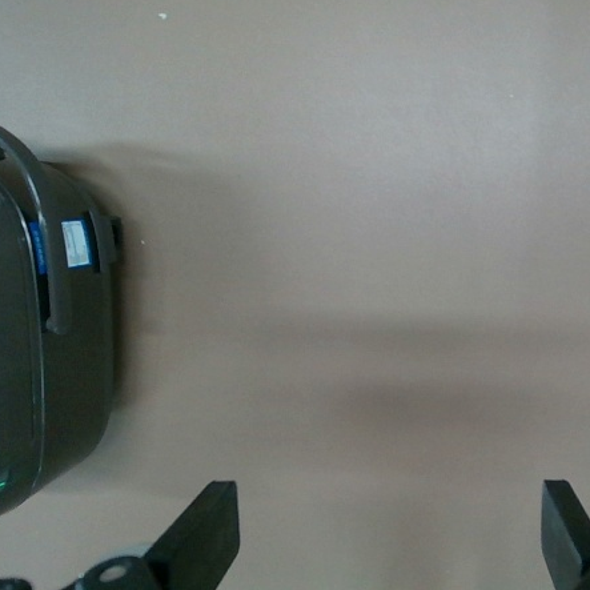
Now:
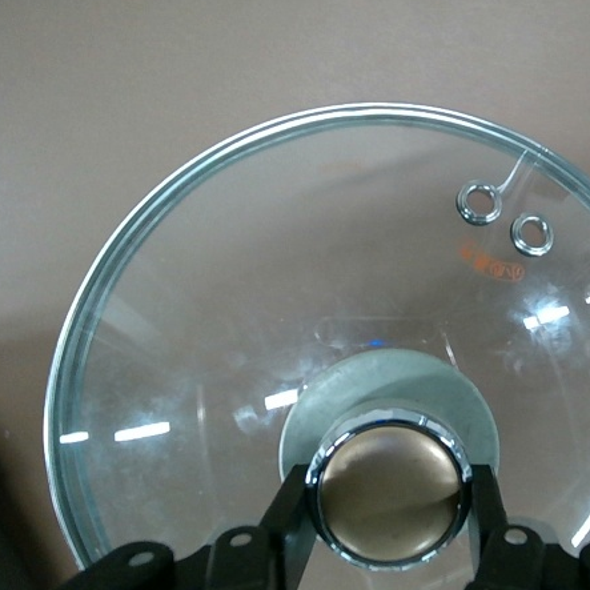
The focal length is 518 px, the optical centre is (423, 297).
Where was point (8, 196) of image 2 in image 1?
[234, 68]
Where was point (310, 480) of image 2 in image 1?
moved
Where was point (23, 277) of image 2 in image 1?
[215, 127]
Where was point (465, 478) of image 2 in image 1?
moved
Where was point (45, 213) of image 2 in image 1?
[253, 88]
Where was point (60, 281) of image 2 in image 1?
[240, 138]
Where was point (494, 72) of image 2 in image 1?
[589, 97]
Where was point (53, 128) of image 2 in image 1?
[287, 35]
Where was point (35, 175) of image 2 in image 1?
[259, 60]
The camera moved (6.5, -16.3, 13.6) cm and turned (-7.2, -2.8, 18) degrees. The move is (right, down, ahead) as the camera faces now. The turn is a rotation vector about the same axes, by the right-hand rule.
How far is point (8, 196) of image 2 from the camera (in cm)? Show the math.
Match in image 1: (234, 68)
Lens distortion: small
With the camera's turn undone = (234, 68) rotated by (7.2, 2.8, -18) degrees = (178, 63)
Shift in x = 178 - 8 = 170 px
Pixels from centre = 178 - 423 = -245 px
Depth = (focal length * move right - pixels from centre * move ahead) / shift = (518 * 6.5 - (-245) * 13.6) / 170 = (3367 - (-3332)) / 170 = 6699 / 170 = 39.4 cm
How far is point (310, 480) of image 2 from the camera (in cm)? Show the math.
Match in image 1: it moved, so can't triangulate
Estimated depth ~ 14.0 cm
